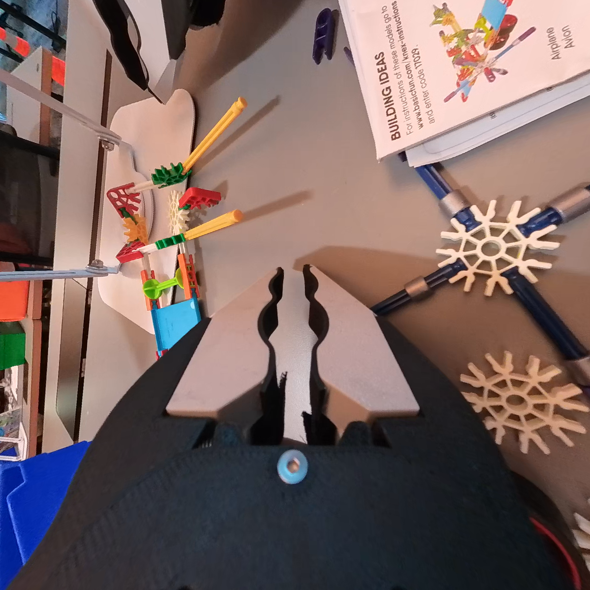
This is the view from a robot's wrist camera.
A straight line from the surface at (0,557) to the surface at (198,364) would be 322 mm long.
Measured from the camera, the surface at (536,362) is 94 mm away.
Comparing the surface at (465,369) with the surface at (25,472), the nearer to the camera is the surface at (465,369).
